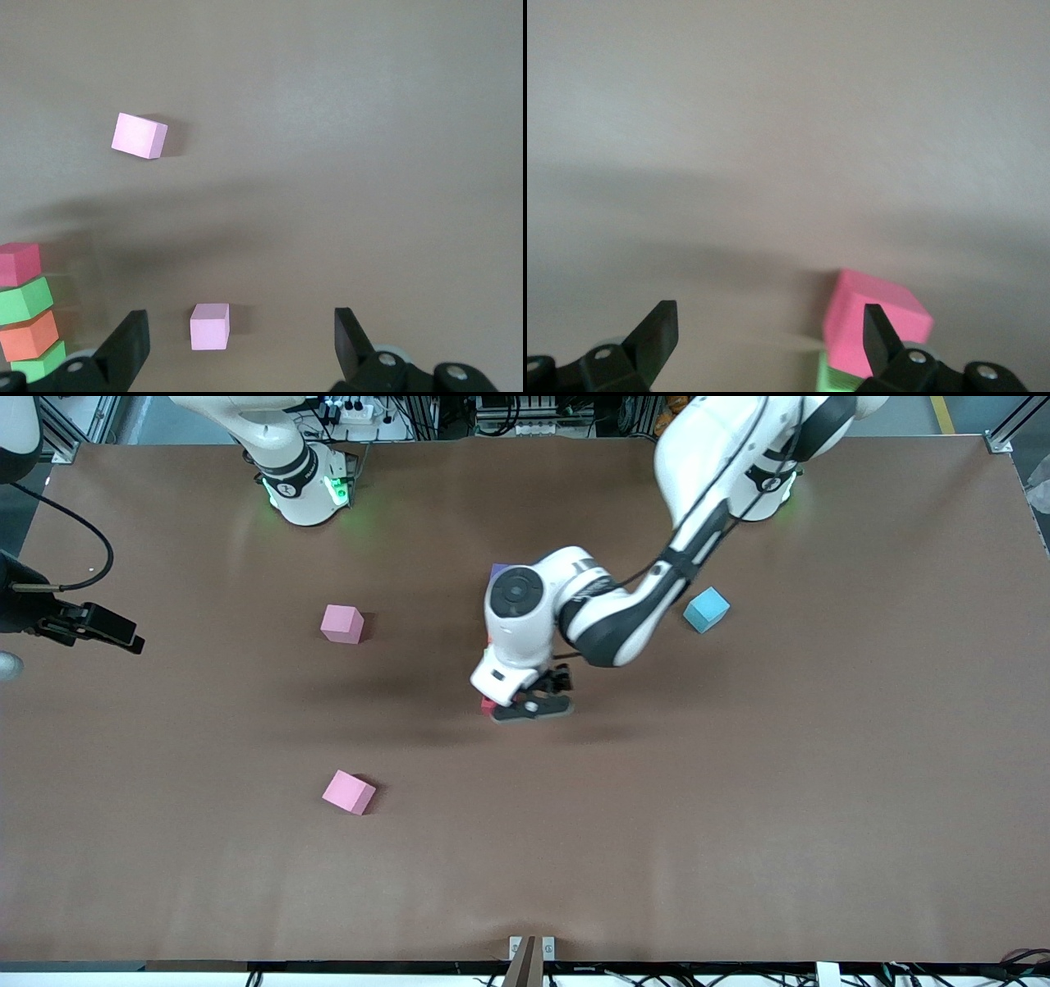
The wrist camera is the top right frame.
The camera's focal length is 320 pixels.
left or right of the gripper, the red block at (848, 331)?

right

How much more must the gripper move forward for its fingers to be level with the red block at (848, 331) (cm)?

5.7 centimetres

